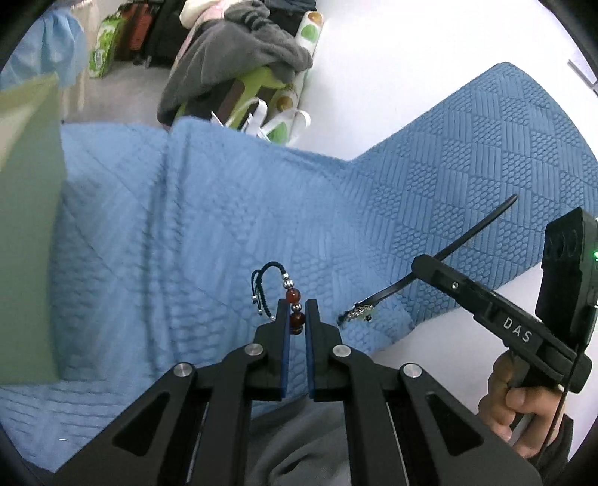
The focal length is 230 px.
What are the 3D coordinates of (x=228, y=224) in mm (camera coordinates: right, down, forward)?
(-69, -22, 227)

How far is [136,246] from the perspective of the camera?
0.157 meters

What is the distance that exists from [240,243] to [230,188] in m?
0.071

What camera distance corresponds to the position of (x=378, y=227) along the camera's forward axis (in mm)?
400

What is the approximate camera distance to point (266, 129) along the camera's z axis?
0.598 metres

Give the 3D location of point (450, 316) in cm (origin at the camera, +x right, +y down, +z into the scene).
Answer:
(31.0, 14.1, 36.9)

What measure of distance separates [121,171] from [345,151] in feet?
1.877

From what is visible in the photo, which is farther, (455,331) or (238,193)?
(455,331)

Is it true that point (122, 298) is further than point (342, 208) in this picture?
No

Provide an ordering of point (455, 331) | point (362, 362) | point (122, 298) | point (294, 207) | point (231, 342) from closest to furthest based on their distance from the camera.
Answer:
1. point (362, 362)
2. point (122, 298)
3. point (231, 342)
4. point (294, 207)
5. point (455, 331)

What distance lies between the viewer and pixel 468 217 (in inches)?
11.77

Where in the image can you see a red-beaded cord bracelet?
(292, 299)

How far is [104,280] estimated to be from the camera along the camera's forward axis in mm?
129

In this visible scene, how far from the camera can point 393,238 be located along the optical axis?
388mm

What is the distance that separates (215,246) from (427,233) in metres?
0.338

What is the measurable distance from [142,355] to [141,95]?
120.9cm

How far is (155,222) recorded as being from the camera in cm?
17.3

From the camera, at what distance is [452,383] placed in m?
0.341
